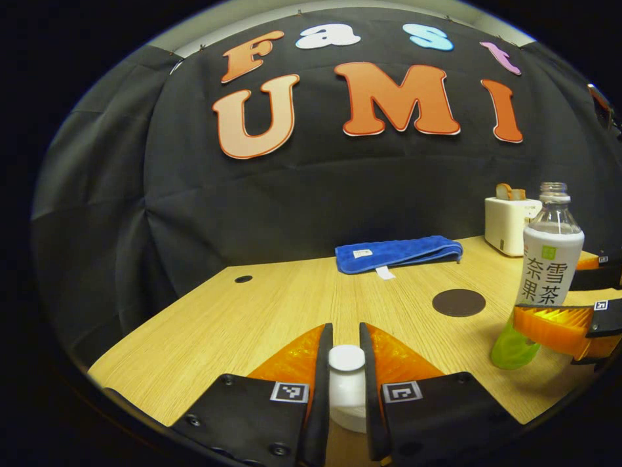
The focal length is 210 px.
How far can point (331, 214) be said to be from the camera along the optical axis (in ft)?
2.11

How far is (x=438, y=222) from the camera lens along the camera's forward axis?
56.8 cm

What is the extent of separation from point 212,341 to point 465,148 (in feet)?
2.68

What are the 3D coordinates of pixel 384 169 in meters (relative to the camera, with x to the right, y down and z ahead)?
(0.211, -0.217, 0.564)

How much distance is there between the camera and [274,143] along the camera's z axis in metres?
0.60

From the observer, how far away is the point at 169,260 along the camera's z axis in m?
0.67

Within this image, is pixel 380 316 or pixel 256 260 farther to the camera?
pixel 256 260

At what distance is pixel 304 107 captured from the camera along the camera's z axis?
0.55 metres

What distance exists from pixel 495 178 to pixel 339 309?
24.13 inches

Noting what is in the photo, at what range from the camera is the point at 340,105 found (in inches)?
20.79

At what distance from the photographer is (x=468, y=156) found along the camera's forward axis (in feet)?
1.49

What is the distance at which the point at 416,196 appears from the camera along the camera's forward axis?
1.854 ft

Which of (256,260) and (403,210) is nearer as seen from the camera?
(403,210)

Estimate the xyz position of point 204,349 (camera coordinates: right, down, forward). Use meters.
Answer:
(-0.186, 0.210, 0.263)

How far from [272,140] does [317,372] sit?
668mm

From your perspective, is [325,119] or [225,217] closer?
[325,119]

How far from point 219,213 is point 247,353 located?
548mm
